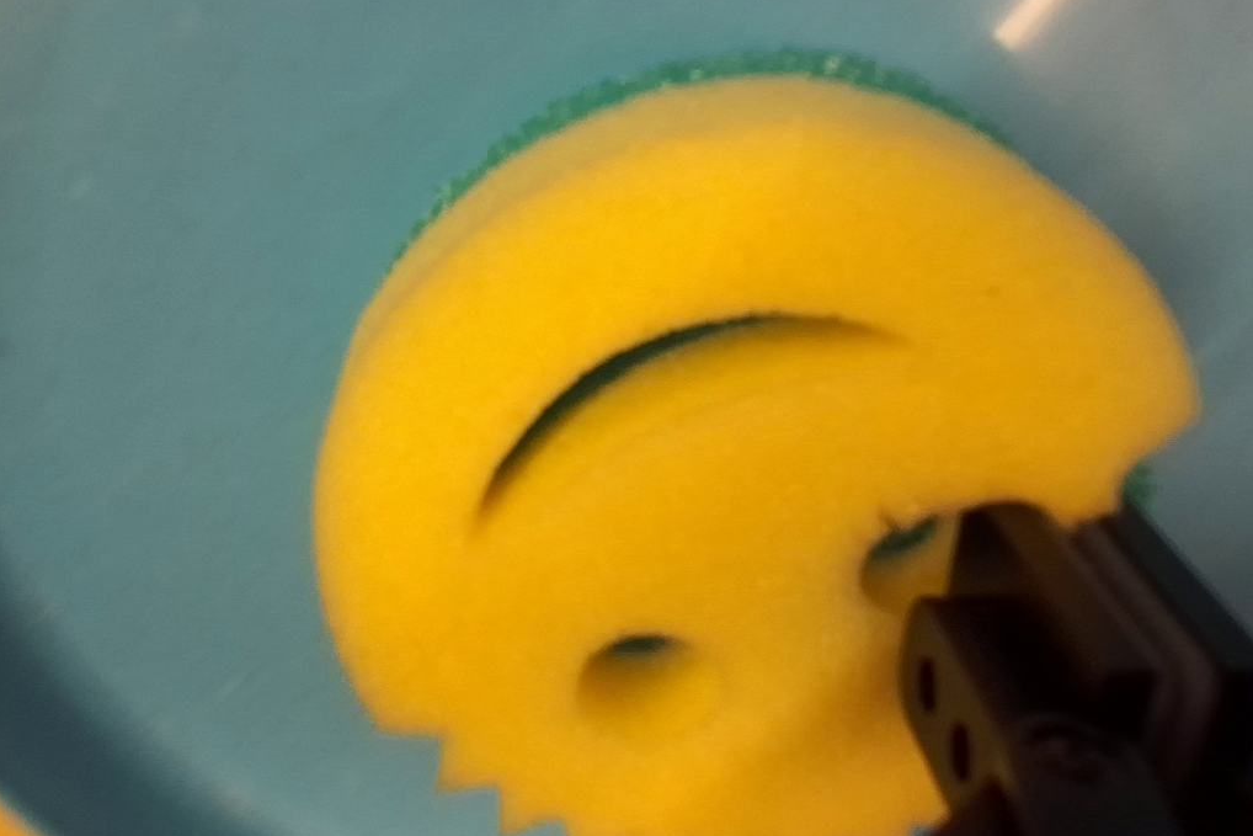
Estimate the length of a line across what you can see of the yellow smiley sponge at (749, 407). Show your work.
Actual size ~ 9.5 cm
Edges: (500, 797), (940, 110)
Size in pixels = sqrt((940 - 500)**2 + (797 - 110)**2) = 816 px
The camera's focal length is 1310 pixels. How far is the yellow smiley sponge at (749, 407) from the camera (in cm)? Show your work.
Distance = focal length * actual size / size in pixels = 1310 * 9.5 / 816 = 15.3 cm
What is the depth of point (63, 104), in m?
0.160
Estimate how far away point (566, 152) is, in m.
0.129
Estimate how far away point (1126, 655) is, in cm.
11.9
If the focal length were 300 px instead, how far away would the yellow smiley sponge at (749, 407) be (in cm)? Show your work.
Distance = focal length * actual size / size in pixels = 300 * 9.5 / 816 = 3.5 cm
